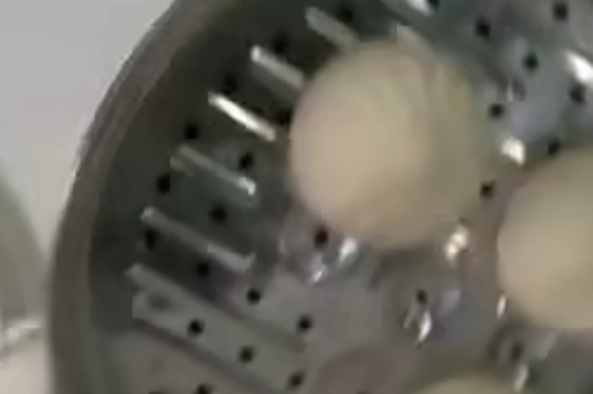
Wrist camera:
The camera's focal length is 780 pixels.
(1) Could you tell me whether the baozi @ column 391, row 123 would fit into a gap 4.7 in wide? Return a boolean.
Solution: True
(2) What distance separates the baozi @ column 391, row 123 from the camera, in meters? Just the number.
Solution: 0.260
